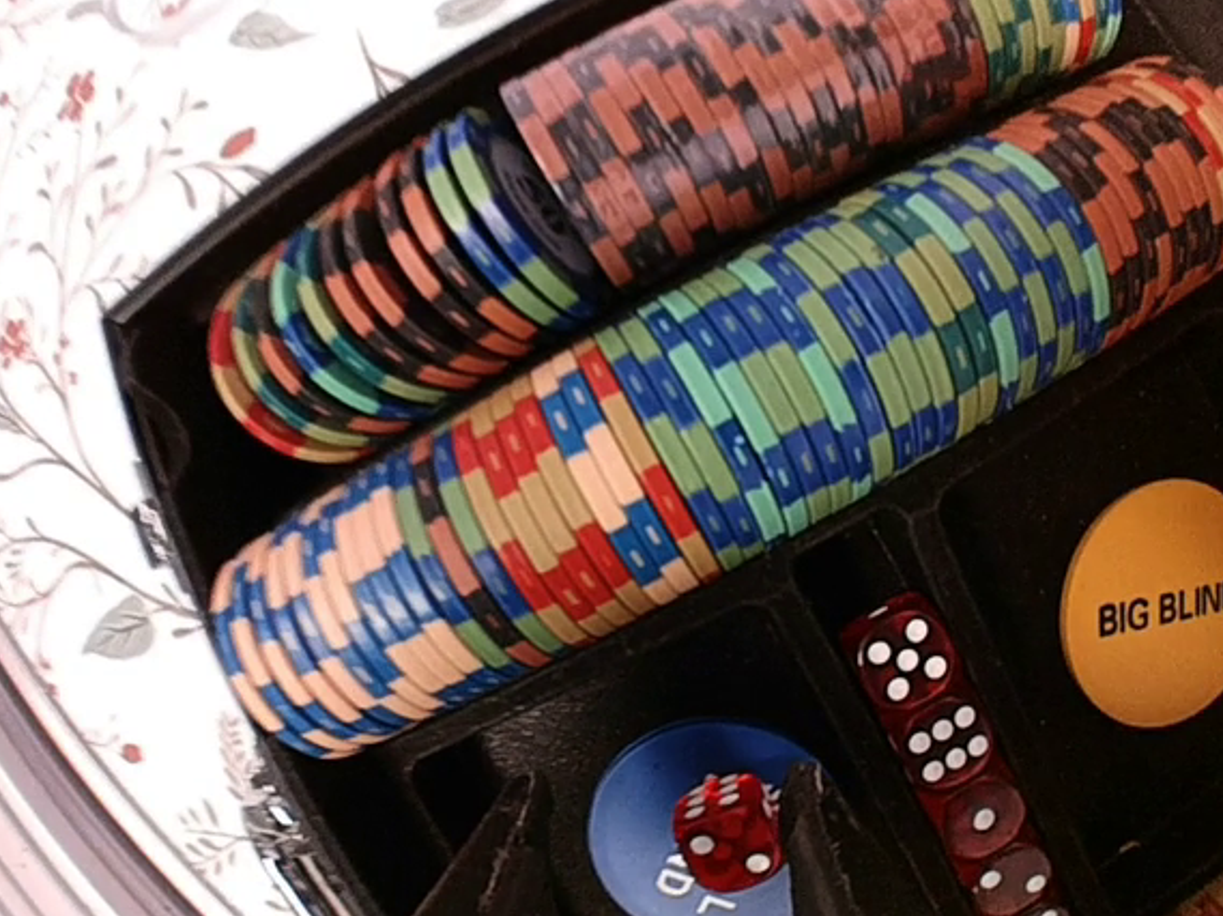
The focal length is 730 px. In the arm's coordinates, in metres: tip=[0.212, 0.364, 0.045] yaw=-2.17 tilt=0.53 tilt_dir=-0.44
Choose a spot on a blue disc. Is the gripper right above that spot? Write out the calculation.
Blue disc: pixel (637, 859)
Going straight down, the gripper lands at: (681, 740)
Offset right in the image: about -0.008 m
Offset up in the image: about -0.025 m
Image right, in the arm's axes = (cos(yaw), sin(yaw)) = (cos(-2.17), sin(-2.17)) = (-0.564, -0.826)
Image up, in the arm's axes = (-sin(yaw), cos(yaw)) = (0.826, -0.564)
Move = offset right * image right + offset up * image up = -0.008 * (-0.564, -0.826) + (-0.025) * (0.826, -0.564) = (-0.016, 0.021) m
New position = tip + move = (0.212, 0.364) + (-0.016, 0.021) = (0.196, 0.385) m
Length of the move = sqrt((-0.016)^2 + 0.021^2) = 0.026 m
Lined up (within 0.02 m)? 0.026 >= 0.02, so no
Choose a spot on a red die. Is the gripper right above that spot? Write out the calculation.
Red die: pixel (727, 837)
Going straight down, the gripper lands at: (681, 740)
Offset right in the image: about 0.008 m
Offset up in the image: about -0.012 m
Image right, in the arm's axes = (cos(yaw), sin(yaw)) = (cos(-2.17), sin(-2.17)) = (-0.564, -0.826)
Image up, in the arm's axes = (-sin(yaw), cos(yaw)) = (0.826, -0.564)
Move = offset right * image right + offset up * image up = 0.008 * (-0.564, -0.826) + (-0.012) * (0.826, -0.564) = (-0.014, 0.000) m
New position = tip + move = (0.212, 0.364) + (-0.014, 0.000) = (0.198, 0.364) m
Length of the move = sqrt((-0.014)^2 + 0.000^2) = 0.014 m
Lined up (within 0.02 m)? 0.014 < 0.02, so yes
